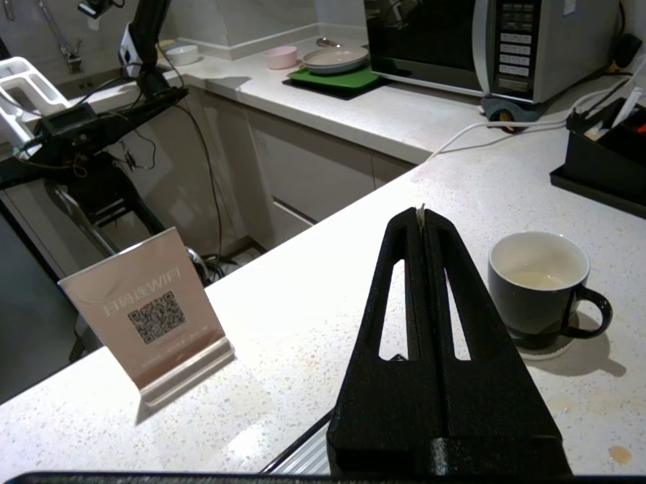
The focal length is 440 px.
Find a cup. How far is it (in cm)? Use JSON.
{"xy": [538, 261], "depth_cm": 44.4}
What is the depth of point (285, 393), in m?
0.443
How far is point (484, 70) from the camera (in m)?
0.885
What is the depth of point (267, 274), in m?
0.588
